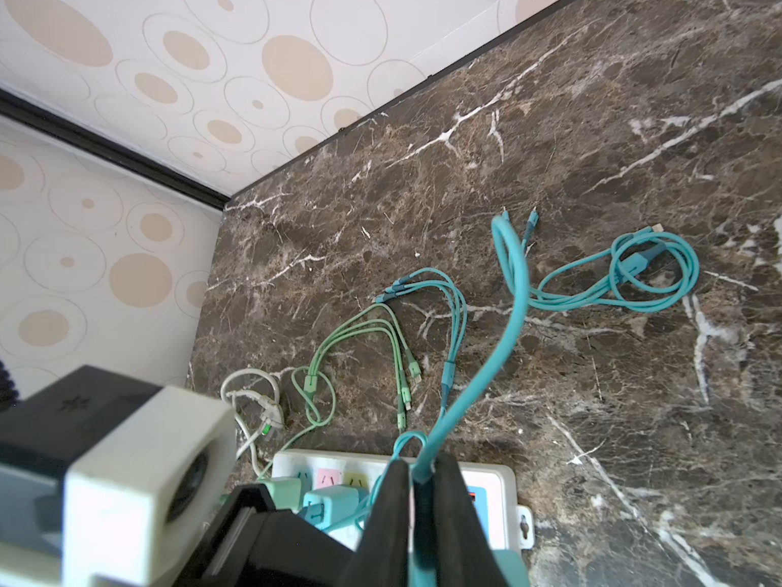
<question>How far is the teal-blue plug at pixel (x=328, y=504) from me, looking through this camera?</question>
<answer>293 mm or so.</answer>
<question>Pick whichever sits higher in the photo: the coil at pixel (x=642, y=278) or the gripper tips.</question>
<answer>The coil at pixel (x=642, y=278) is higher in the photo.</answer>
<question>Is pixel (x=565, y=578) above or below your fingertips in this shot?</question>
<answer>Pixel (x=565, y=578) appears below the fingertips in the shot.</answer>
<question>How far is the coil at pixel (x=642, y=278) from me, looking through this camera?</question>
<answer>271 mm or so.</answer>
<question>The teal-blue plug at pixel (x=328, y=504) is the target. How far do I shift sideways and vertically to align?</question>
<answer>The offset is 81 mm to the left and 204 mm down.</answer>
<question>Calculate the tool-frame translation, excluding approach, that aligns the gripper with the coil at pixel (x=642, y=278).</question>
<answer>Aligning the claw with the coil at pixel (x=642, y=278) in the gripper's own frame takes 174 mm to the right and 32 mm down.</answer>
